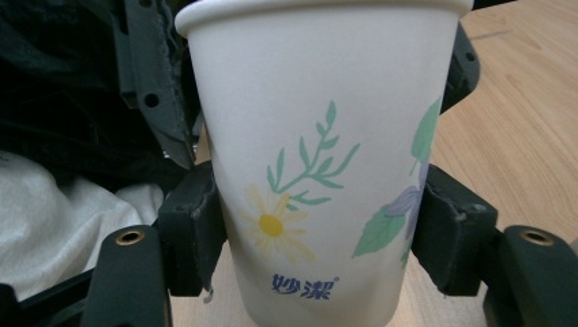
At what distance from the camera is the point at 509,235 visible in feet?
0.208

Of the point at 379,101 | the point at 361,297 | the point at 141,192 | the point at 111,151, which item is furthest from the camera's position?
the point at 141,192

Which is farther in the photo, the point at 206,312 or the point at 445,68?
the point at 206,312

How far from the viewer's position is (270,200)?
6.7cm

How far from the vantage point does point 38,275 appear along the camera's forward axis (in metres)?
0.187

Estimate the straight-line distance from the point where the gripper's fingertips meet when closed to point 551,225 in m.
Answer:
0.198

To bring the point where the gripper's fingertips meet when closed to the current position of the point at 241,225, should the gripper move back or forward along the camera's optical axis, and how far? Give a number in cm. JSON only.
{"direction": "back", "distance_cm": 3.7}

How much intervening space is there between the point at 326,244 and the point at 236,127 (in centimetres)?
3.4

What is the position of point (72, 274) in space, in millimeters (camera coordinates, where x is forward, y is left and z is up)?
(207, 152, -79)

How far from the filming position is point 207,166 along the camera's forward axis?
0.356ft

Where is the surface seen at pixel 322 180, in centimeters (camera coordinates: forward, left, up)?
(6.3, -0.7, -0.4)

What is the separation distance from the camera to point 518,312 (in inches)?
2.29

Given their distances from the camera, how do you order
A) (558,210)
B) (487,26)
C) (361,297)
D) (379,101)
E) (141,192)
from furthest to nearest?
(487,26), (141,192), (558,210), (361,297), (379,101)

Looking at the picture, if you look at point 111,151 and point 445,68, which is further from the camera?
point 111,151

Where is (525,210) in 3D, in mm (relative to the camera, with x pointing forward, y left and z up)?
(213, -172, -34)

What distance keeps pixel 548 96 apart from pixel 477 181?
0.441 feet

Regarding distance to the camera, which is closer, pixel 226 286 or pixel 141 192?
pixel 226 286

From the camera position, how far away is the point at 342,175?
2.44 inches

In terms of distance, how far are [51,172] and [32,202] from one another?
0.138 ft

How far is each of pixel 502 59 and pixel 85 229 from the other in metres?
0.448

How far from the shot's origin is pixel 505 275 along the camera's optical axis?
0.062 meters

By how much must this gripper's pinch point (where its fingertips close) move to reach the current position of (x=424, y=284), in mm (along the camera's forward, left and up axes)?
(82, -81, -73)

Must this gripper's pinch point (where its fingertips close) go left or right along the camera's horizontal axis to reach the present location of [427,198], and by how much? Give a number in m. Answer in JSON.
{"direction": "right", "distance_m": 0.029}

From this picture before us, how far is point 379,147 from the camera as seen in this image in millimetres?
61

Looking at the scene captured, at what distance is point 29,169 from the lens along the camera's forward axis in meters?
0.237

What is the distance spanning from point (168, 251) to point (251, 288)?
1.13 inches
